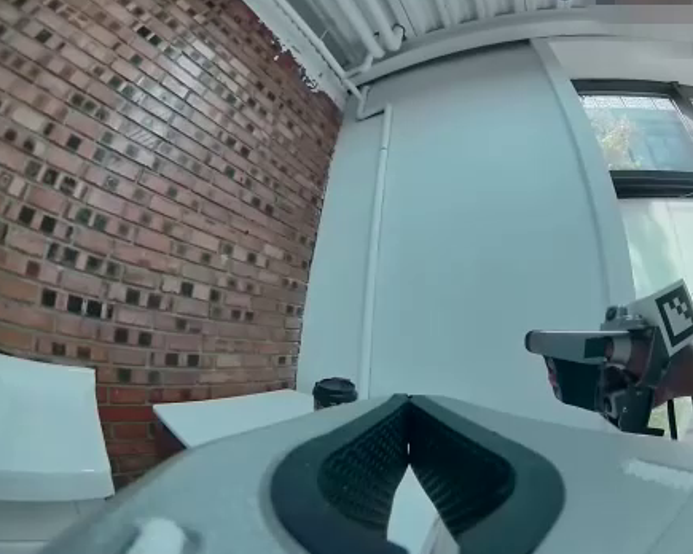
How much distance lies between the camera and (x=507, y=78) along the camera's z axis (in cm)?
86.2

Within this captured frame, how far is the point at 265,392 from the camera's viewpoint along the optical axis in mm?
1007

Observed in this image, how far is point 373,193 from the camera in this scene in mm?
1161

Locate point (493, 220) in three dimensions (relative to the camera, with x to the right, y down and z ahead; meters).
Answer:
(0.542, -0.219, 0.777)

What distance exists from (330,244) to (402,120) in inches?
31.96

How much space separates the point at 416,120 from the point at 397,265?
0.835 m

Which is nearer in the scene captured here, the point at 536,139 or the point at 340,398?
the point at 340,398

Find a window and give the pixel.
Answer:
(663, 245)

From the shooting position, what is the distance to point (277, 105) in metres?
1.081

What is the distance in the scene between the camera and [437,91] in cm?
110.7

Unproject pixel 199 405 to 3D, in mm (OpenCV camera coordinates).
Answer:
(-502, 414, 719)

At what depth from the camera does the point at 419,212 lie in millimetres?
978

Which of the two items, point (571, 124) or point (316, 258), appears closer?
point (571, 124)

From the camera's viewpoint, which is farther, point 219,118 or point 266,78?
point 266,78

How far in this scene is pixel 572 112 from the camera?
0.607m

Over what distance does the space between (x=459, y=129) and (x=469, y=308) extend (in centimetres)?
86.0

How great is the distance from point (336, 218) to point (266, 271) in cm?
45.2

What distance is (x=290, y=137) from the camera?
3.825ft
